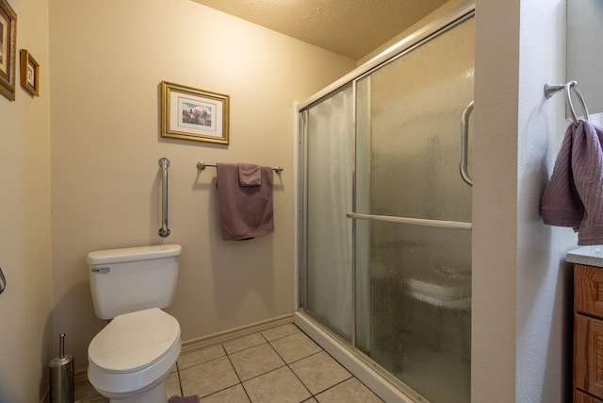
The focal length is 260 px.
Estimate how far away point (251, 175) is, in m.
1.823
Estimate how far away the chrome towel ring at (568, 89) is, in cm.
80.8
